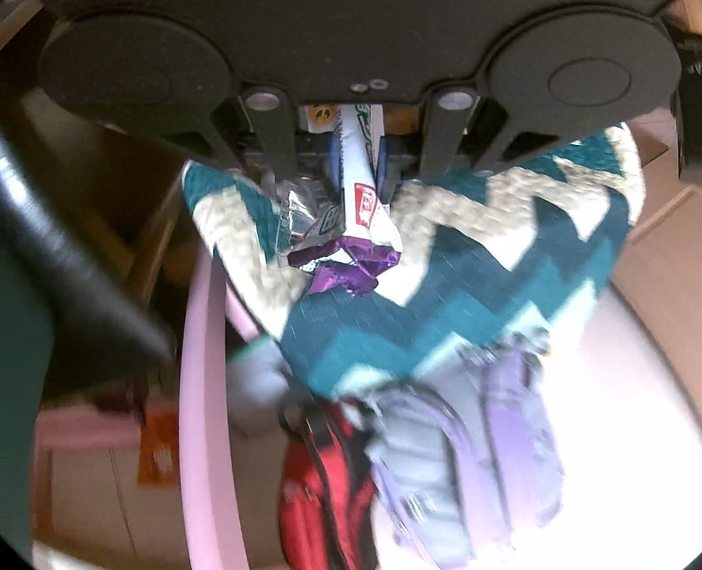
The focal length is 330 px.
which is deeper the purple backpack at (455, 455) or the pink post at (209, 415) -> The purple backpack is farther.
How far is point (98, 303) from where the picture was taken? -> Looks like 179 millimetres.
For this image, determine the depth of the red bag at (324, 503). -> 369 millimetres.
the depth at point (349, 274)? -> Around 131 millimetres.
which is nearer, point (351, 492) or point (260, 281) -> The closer one is point (260, 281).
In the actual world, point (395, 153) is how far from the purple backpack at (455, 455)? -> Estimated: 498 millimetres.
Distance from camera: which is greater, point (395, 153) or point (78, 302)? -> Point (78, 302) is further away.
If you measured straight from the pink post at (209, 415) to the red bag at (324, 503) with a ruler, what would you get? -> Looks like 226 millimetres.
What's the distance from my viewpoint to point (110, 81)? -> Looks like 40 millimetres.
